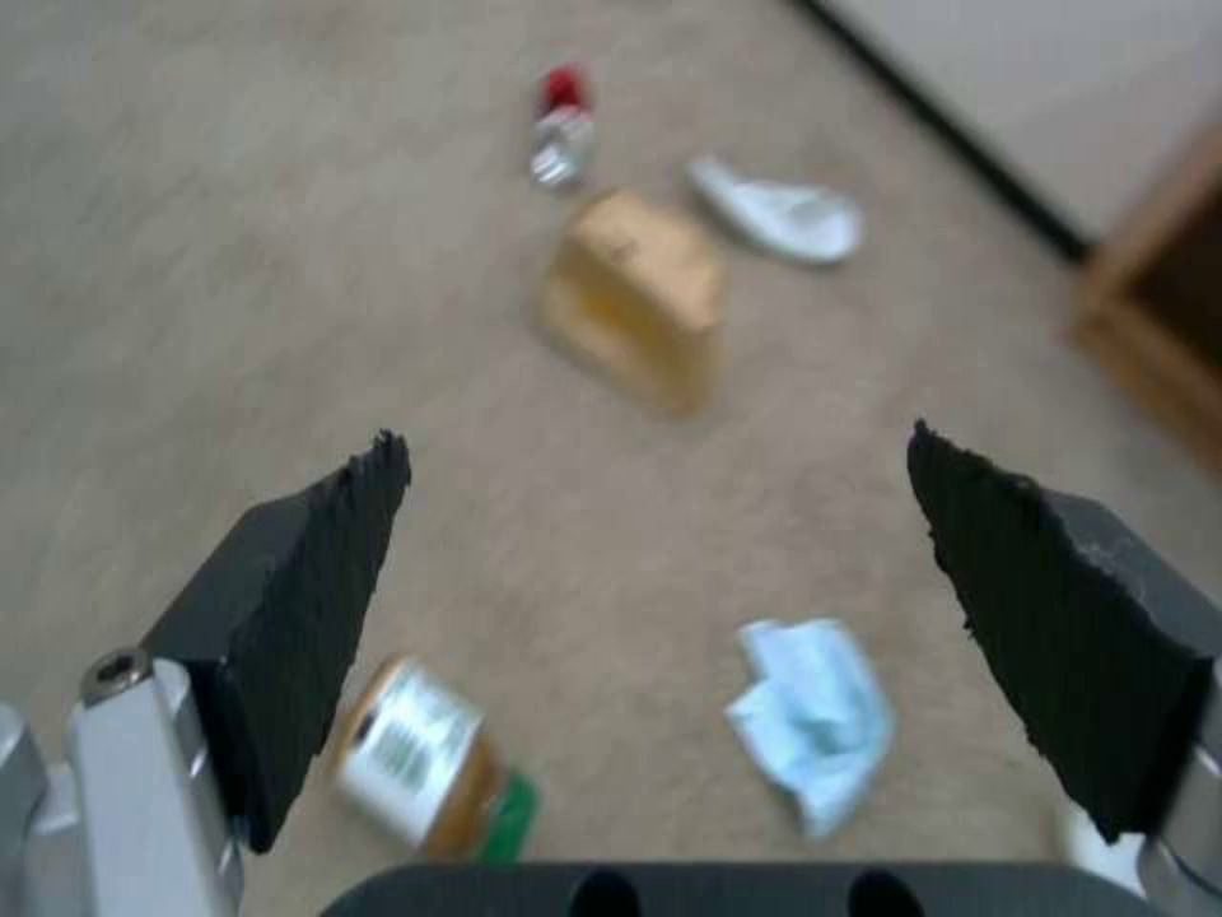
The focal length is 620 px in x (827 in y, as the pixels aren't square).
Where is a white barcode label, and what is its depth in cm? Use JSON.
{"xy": [401, 772], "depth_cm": 29.0}
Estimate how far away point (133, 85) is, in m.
0.538
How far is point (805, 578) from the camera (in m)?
0.546
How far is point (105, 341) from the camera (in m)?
0.402
